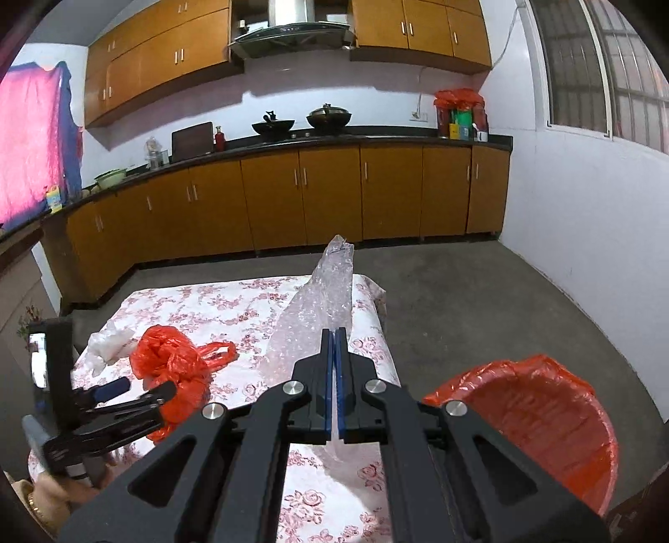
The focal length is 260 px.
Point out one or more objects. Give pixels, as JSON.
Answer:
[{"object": "bin", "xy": [542, 417]}, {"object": "bench", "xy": [327, 502]}]

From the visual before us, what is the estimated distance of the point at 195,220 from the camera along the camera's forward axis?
1.60 meters

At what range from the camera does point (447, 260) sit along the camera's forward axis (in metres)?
1.59

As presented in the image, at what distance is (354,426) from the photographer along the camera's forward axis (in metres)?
0.07

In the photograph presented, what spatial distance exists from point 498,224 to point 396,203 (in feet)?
2.96

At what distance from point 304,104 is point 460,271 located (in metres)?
1.71

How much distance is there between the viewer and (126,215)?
1510 mm

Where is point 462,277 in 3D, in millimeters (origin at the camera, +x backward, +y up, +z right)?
(-1392, -35, 759)

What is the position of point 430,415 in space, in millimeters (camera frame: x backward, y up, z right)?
(-70, -47, 31)

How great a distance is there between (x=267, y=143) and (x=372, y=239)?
0.99m

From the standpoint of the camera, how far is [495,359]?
0.84 m

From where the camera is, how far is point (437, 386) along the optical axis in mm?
791

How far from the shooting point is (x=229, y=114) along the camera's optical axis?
172.0 cm

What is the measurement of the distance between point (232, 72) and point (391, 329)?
7.085 ft

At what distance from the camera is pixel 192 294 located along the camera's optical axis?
472mm

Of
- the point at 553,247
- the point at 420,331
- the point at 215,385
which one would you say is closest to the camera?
the point at 215,385

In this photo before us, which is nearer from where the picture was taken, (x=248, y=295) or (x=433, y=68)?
(x=248, y=295)

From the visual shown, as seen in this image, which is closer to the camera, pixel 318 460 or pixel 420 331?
pixel 318 460
